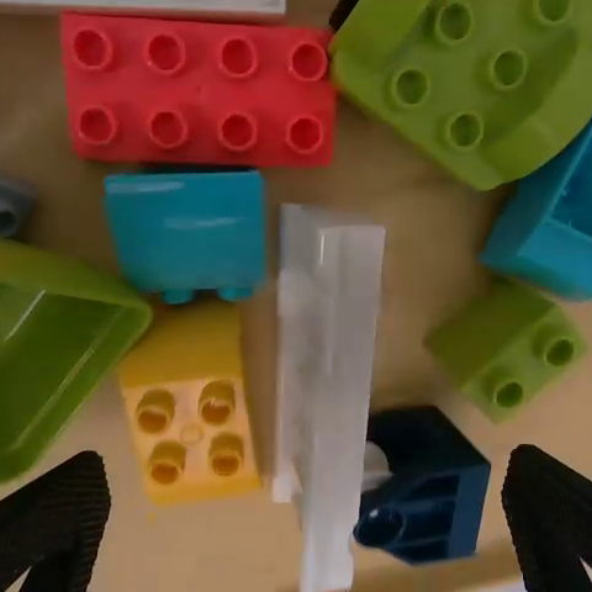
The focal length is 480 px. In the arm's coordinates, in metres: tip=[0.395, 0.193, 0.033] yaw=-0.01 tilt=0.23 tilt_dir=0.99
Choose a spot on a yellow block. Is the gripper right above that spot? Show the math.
Yellow block: at (180, 379)
Going straight down, the gripper lands at: (293, 407)
Error right in the picture ≈ -0.028 m
Error up in the picture ≈ 0.009 m
Picture right, in the arm's axes = (cos(yaw), sin(yaw)) = (cos(-0.01), sin(-0.01)) = (1.000, -0.010)
Picture up, in the arm's axes = (-sin(yaw), cos(yaw)) = (0.010, 1.000)
Move = error right × picture right + error up × picture up = -0.028 × (1.000, -0.010) + 0.009 × (0.010, 1.000) = (-0.028, 0.009) m
New position = tip + move = (0.395, 0.193) + (-0.028, 0.009) = (0.367, 0.202) m
Length of the move = √((-0.028)² + 0.009²) = 0.029 m
Lined up (within 0.02 m)? 0.029 ≥ 0.02, so no
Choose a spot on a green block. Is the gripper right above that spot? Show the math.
Green block: at (512, 339)
Going straight down, the gripper lands at: (293, 407)
Error right in the picture ≈ 0.057 m
Error up in the picture ≈ 0.017 m
Picture right, in the arm's axes = (cos(yaw), sin(yaw)) = (cos(-0.01), sin(-0.01)) = (1.000, -0.010)
Picture up, in the arm's axes = (-sin(yaw), cos(yaw)) = (0.010, 1.000)
Move = error right × picture right + error up × picture up = 0.057 × (1.000, -0.010) + 0.017 × (0.010, 1.000) = (0.057, 0.016) m
New position = tip + move = (0.395, 0.193) + (0.057, 0.016) = (0.452, 0.209) m
Length of the move = √(0.057² + 0.016²) = 0.059 m
Lined up (within 0.02 m)? 0.059 ≥ 0.02, so no
